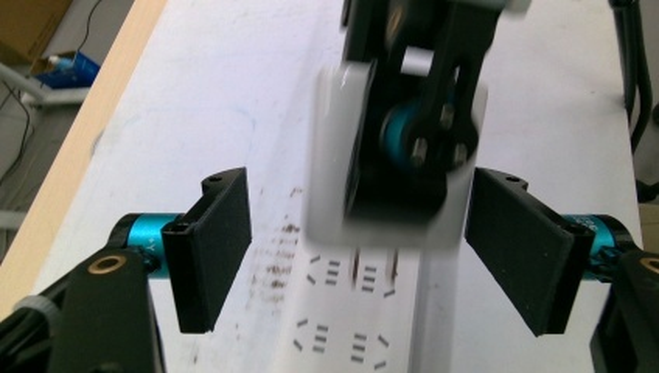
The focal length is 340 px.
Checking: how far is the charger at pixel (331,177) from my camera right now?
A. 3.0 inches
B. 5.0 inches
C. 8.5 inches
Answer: B.
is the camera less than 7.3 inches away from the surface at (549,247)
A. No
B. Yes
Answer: B.
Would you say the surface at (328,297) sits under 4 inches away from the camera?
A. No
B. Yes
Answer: A.
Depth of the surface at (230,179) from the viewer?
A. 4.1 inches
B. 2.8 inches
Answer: A.
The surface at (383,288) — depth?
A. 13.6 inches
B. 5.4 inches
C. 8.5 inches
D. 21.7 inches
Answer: C.
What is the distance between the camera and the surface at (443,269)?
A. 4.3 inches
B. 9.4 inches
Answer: B.
